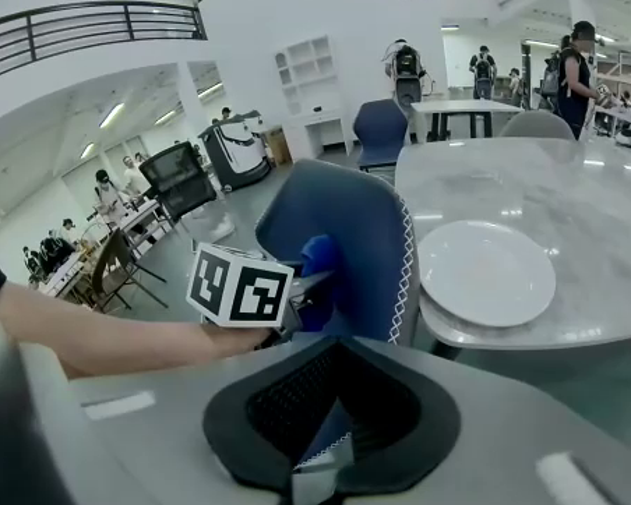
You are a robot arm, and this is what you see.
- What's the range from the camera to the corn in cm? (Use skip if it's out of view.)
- skip
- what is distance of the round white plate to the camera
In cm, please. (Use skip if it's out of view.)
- 16 cm
